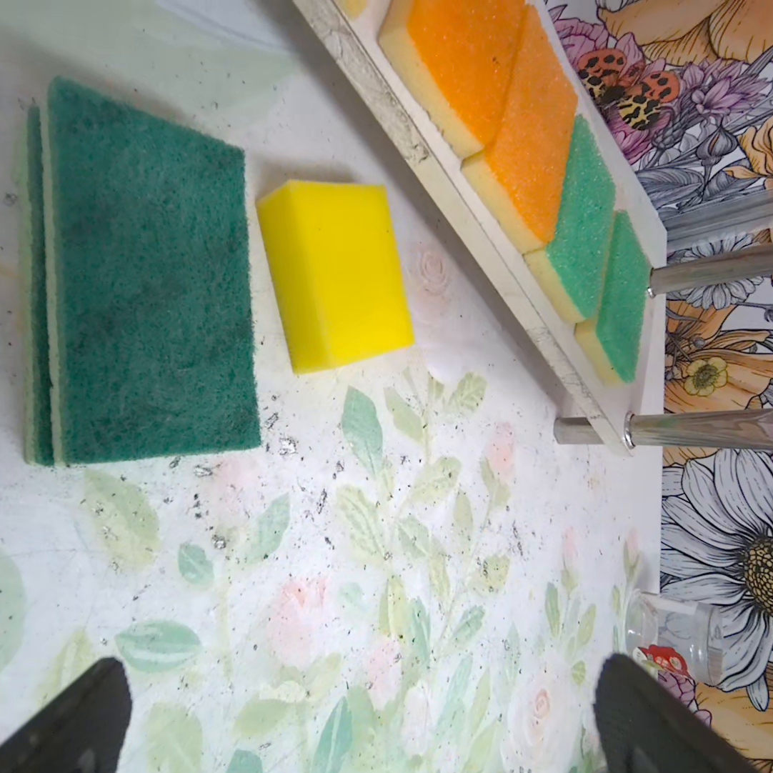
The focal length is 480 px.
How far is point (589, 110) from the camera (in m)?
0.562
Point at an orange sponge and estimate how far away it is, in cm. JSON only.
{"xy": [514, 173], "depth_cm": 26.1}
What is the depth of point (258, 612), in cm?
23.8
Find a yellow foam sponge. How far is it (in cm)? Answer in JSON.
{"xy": [323, 224], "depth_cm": 23.9}
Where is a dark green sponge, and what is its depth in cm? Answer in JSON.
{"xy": [147, 227], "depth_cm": 16.8}
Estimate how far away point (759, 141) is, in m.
0.653
